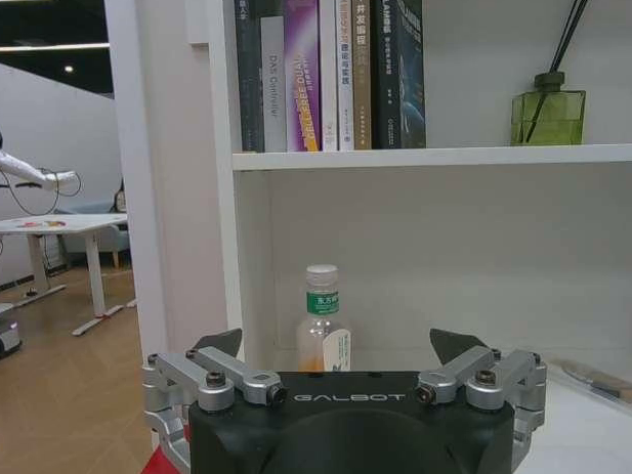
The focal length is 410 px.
### Which is farther out, the point at (624, 89) or the point at (85, 72)?
the point at (85, 72)

### Do you think the point at (229, 80) or the point at (262, 128) is closer to the camera?
the point at (229, 80)

### Do you think the point at (277, 271) or the point at (123, 344) is closer to the camera?
the point at (277, 271)

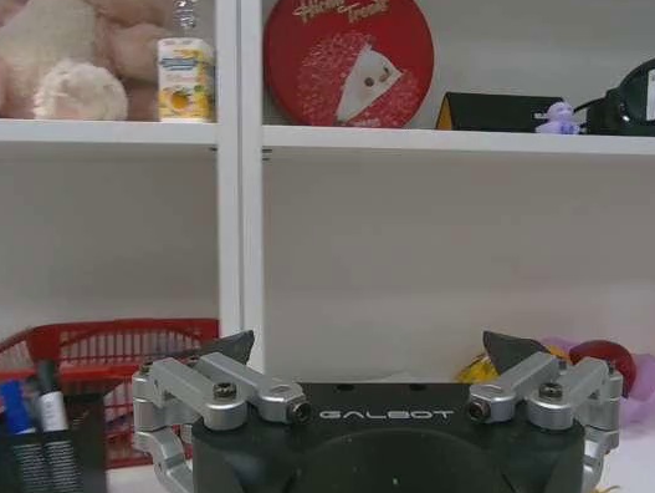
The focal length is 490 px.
### Do you think the point at (385, 374) or the point at (5, 482) is closer to the camera?
the point at (5, 482)

